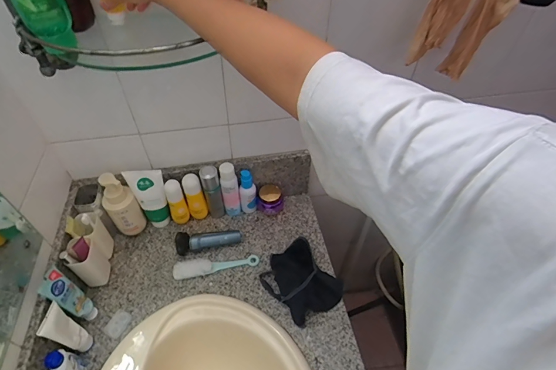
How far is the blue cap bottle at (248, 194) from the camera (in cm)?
84.8
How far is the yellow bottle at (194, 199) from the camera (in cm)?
83.8
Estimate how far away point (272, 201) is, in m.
0.833
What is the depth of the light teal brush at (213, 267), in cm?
78.7
